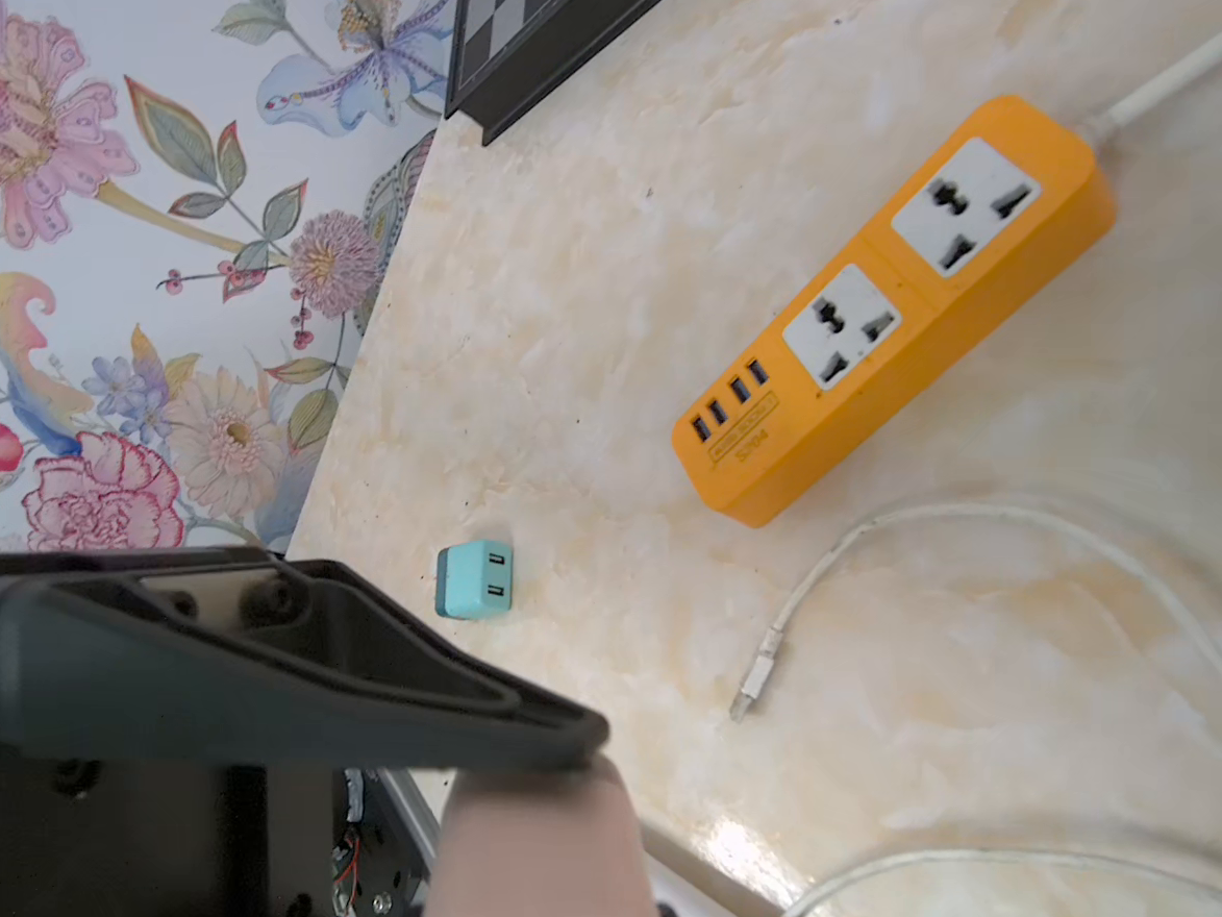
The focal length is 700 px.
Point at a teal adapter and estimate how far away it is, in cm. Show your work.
Position in the image: (477, 567)
Endpoints: (435, 579), (512, 579)
Span in pixels = 512 - 435 = 77 px
Real span ≈ 4.7 cm
Depth = focal length × real span / span in pixels = 700 × 4.7 / 77 = 42.7 cm
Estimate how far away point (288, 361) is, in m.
0.687
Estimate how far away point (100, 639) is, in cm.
8.6
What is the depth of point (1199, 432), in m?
0.202
